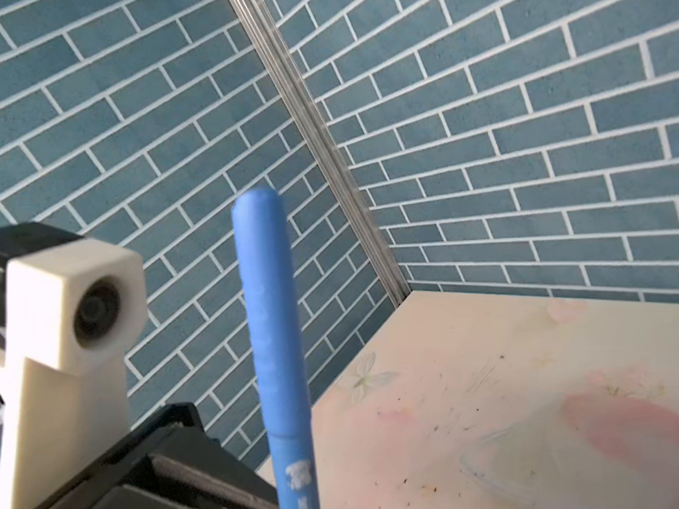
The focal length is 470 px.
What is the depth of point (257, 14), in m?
0.749
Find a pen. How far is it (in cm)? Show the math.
Location: (274, 361)
Edge pixels: (257, 380), (306, 373)
Size in the image = sqrt((306 - 257)^2 + (380 - 373)^2) = 49 px
Real size ≈ 1.2 cm
Distance from the camera = focal length * real size / size in the image = 470 * 1.2 / 49 = 11.5 cm
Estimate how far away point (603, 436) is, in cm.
48.2
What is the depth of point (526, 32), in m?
0.503
